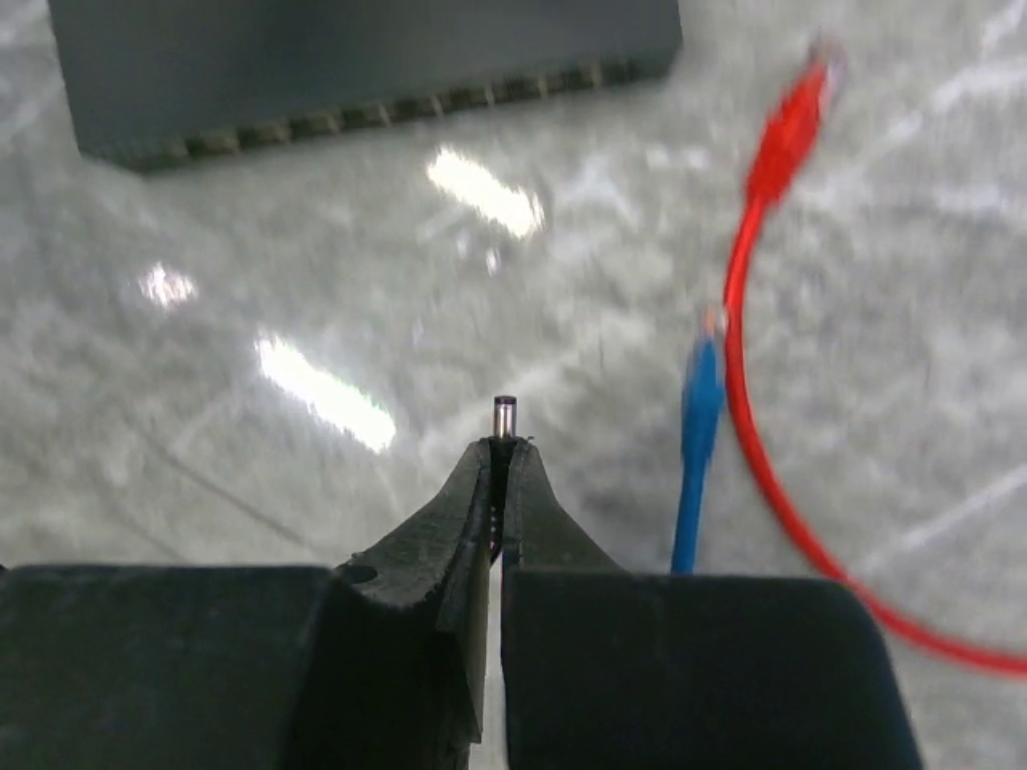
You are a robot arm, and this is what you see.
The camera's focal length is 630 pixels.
Which border of the frame, right or left, lies nearest the black TP-LINK switch?
left
If this shot were printed on clear film and looked at from the back, would the black TP-LINK switch appear on the left or right of the red plug?
right
Say the red plug is blown rightward. Does it drift toward the edge or the middle of the image?
the edge
